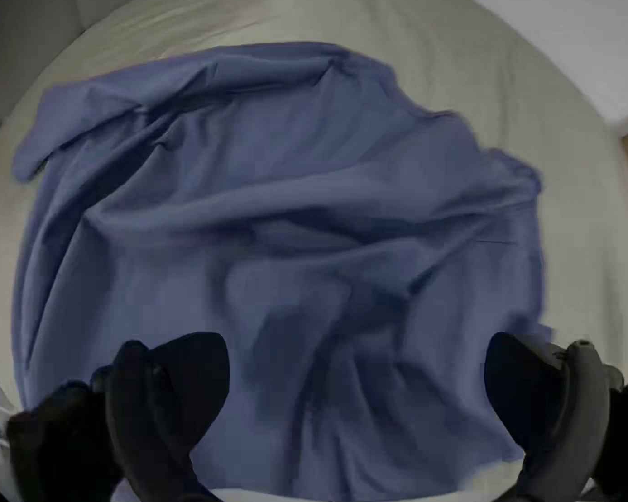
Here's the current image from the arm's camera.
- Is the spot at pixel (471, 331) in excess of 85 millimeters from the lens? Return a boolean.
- True
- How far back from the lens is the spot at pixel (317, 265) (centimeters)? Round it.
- 13 centimeters
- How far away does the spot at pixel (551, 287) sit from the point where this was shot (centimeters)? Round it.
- 16 centimeters
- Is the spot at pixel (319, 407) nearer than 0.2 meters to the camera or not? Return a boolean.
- True
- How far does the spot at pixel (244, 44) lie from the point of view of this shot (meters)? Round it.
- 0.16 meters
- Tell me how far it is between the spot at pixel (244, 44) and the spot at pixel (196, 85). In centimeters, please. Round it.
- 6 centimeters
